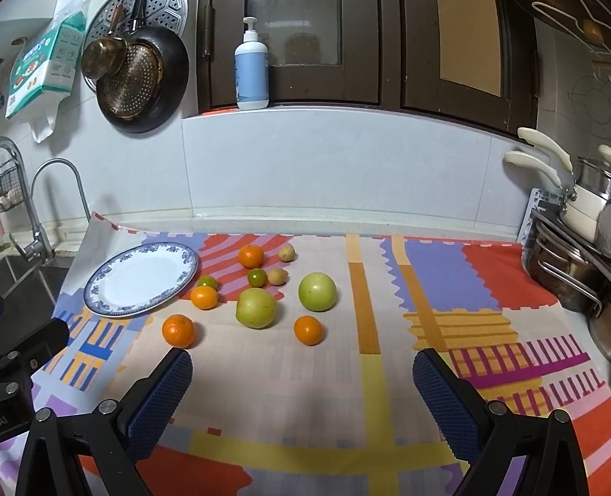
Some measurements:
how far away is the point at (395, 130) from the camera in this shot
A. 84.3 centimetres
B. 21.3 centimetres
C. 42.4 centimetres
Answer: C
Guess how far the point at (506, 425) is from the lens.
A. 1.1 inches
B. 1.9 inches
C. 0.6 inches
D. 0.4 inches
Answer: B
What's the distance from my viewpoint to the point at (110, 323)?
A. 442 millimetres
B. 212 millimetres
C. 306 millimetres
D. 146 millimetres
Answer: C
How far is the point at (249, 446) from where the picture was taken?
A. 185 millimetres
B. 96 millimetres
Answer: A
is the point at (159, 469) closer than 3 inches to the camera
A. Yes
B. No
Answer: B
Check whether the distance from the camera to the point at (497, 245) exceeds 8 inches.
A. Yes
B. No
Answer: A
